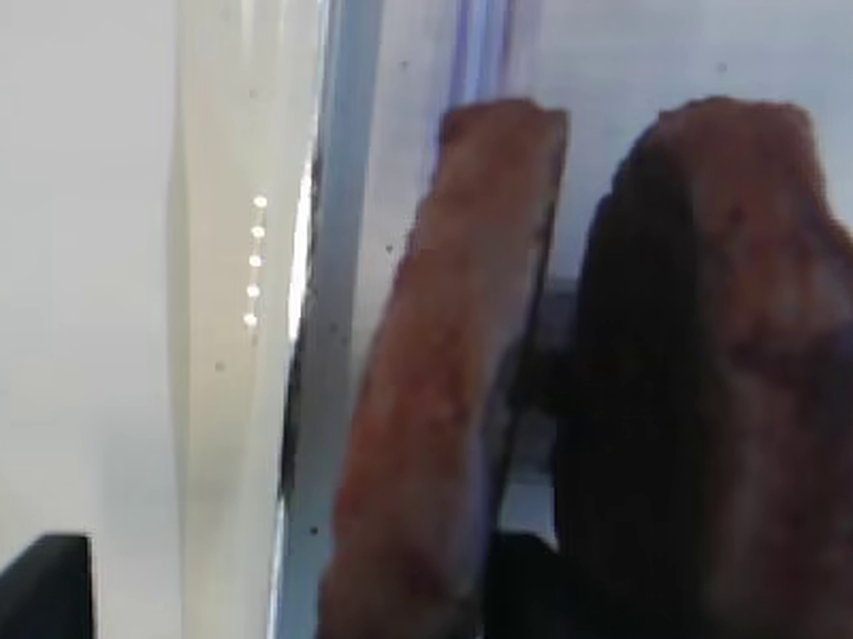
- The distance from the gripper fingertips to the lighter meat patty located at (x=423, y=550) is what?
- 2.7 cm.
